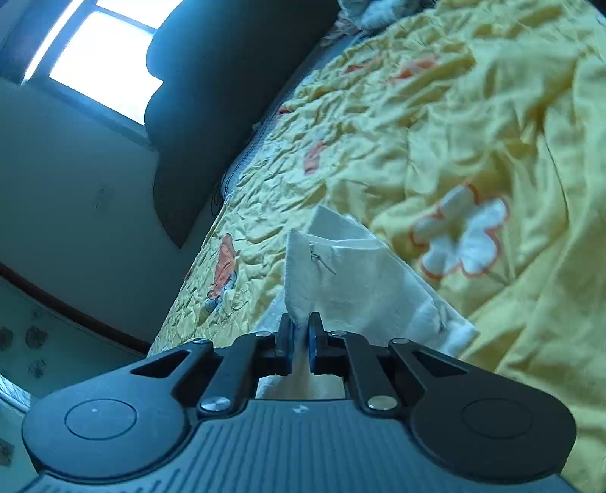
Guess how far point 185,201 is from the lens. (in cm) roughly 139.6 cm
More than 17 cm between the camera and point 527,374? no
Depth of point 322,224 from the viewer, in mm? roughly 208 mm
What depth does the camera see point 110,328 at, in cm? roughly 151.0 cm
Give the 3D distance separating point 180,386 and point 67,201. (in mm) roughly 1763 mm
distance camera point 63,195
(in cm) roughly 118.9 cm
